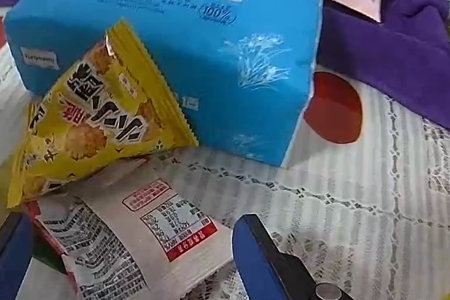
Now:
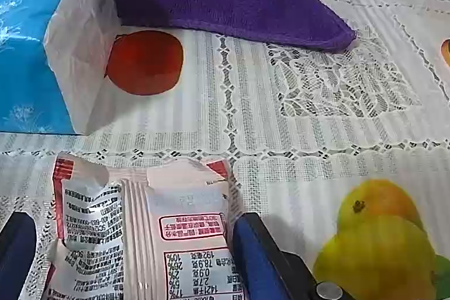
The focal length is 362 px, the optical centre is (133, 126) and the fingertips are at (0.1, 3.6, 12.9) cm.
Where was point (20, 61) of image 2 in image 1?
[275, 102]
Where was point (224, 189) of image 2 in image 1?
[389, 243]
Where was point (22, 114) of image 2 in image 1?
[242, 139]
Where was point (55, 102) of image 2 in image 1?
[284, 141]
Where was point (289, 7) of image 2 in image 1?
[446, 92]
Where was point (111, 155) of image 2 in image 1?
[309, 195]
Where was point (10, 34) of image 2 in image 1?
[279, 76]
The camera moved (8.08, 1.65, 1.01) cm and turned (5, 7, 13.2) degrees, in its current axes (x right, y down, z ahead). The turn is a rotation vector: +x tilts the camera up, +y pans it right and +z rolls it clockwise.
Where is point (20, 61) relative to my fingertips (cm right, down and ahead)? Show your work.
Match in image 1: (275, 102)
Lens distortion: small
Without the rotation = (275, 102) rotated by (-5, -7, -13.2) degrees = (221, 108)
Shift in x = 221 - 20 = 201 px
Pixels from centre = 221 - 133 = 88 px
Depth = (focal length × move right - pixels from centre × move ahead) / shift = (362 × 8.08 - 88 × 1.01) / 201 = (2924.96 - 88.88) / 201 = 2836.08 / 201 = 14.1 cm
Right of the camera ≈ -4.6 cm
Down from the camera ≈ -2.6 cm
Offset = (right, down, depth) - fingertips = (-4.6, -2.6, 14.1) - (0.1, 3.6, 12.9) = (-4.7, -6.2, 1.2) cm
Between the fingers? no
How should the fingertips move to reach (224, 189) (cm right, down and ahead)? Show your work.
Match in image 1: (389, 243)
Lens distortion: too large to triangulate
Estimated depth ≈ 12.5 cm
Right of the camera = (x - centre x) × depth / focal length = (224 - 133) × 12.5 / 362 = 3.1 cm
Down from the camera = (y - centre y) × depth / focal length = (189 - 126) × 12.5 / 362 = 2.2 cm
Offset = (right, down, depth) - fingertips = (3.1, 2.2, 12.5) - (0.1, 3.6, 12.9) = (3.0, -1.4, -0.4) cm
Between the fingers? maybe
